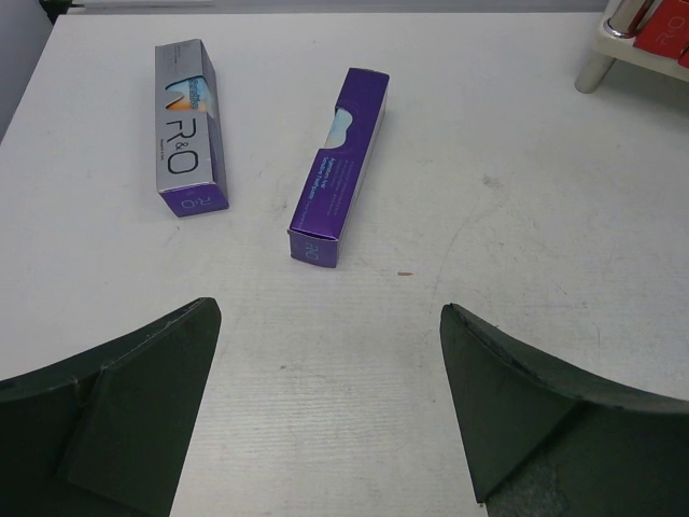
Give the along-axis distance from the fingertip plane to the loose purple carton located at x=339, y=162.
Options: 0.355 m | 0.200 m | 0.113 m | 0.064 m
0.200 m
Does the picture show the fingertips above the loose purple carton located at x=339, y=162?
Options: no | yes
no
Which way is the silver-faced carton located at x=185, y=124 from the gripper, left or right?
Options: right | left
left
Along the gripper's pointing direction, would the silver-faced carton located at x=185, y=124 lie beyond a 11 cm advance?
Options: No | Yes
Yes
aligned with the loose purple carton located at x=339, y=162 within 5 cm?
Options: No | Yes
No
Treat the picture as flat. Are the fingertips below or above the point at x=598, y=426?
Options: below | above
above
